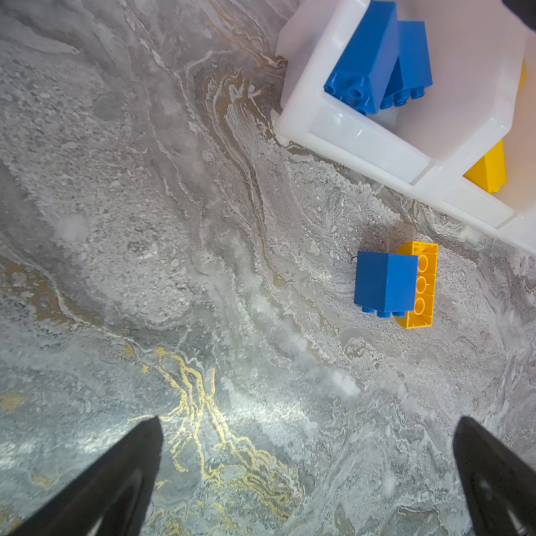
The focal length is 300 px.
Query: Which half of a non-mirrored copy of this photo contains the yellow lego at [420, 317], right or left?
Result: right
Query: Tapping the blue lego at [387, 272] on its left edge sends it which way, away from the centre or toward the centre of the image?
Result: away from the centre
